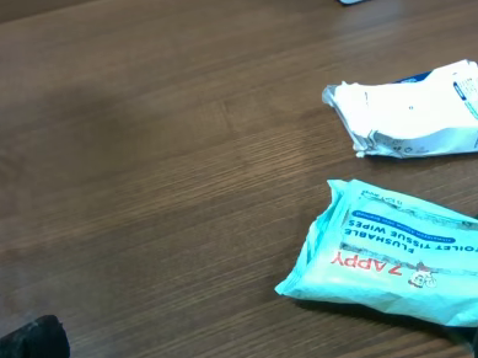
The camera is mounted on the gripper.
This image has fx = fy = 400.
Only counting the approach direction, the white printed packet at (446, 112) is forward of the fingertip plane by nineteen centimetres.
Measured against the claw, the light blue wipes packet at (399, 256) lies right.
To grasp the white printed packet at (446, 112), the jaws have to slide right.
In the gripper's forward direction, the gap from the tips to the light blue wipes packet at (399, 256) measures eight centimetres.
